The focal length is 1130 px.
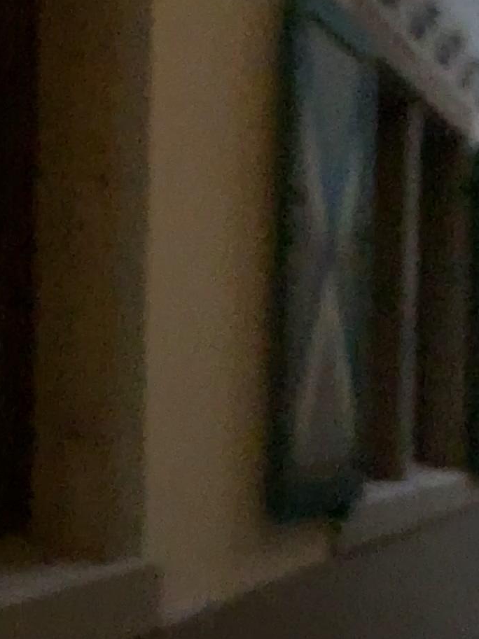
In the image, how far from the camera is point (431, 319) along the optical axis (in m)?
4.82

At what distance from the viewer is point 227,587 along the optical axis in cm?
289

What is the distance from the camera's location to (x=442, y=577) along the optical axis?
473 cm

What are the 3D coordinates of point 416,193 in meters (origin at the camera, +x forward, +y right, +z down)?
(4.59, 0.71, -0.50)

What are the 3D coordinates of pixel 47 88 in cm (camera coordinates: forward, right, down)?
(246, -41, -50)

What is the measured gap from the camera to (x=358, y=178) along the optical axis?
3.63m

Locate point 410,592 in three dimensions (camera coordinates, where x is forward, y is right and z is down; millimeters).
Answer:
(4307, 655, 1046)

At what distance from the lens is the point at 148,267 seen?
99.5 inches

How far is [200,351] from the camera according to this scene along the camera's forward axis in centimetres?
277

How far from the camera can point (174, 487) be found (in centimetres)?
263

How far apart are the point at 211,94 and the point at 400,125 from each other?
174cm

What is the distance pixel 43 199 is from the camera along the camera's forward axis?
8.05ft

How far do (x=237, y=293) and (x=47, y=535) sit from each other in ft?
2.86

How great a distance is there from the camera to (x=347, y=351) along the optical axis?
358cm
